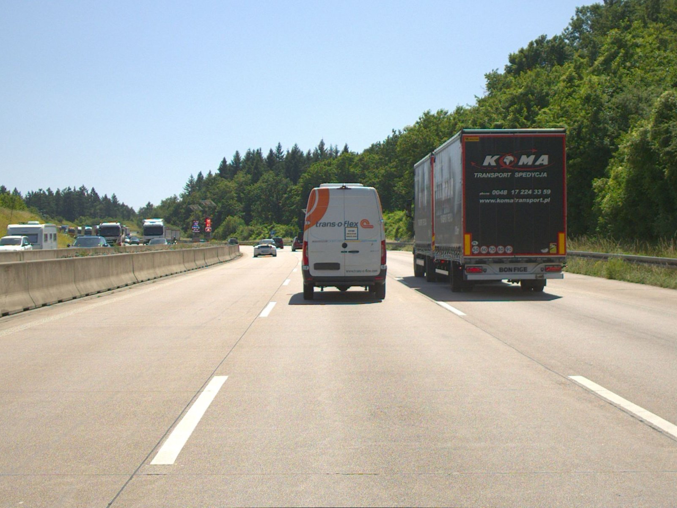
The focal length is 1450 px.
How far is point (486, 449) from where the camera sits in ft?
34.1

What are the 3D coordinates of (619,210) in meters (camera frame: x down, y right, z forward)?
(-2.02, 12.97, 66.98)

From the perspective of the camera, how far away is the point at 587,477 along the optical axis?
9.27 m

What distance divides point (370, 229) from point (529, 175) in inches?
188

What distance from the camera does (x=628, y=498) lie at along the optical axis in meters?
8.49

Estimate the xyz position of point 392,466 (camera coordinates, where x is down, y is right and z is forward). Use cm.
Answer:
(141, 36, 968)

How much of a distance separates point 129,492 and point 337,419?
141 inches

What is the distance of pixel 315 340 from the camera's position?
21.1 meters

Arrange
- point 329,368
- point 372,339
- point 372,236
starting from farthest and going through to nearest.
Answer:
point 372,236 > point 372,339 > point 329,368

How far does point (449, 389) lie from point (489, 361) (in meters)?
3.30

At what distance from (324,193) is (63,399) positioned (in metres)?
18.5

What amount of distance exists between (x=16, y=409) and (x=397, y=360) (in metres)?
6.11

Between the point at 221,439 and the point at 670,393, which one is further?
the point at 670,393

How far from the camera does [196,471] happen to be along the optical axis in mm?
9432

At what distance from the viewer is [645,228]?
6423 centimetres

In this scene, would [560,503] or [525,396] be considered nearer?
[560,503]

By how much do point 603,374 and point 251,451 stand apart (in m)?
6.68

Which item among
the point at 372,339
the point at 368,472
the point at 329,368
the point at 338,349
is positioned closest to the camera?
the point at 368,472

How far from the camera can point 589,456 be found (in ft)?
33.1

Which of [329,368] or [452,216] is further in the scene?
[452,216]

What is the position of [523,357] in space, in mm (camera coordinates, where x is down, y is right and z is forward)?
(1278, 2307, 18108)

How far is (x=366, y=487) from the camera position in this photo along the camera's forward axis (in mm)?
8811

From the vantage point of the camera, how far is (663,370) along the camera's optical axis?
16.5m
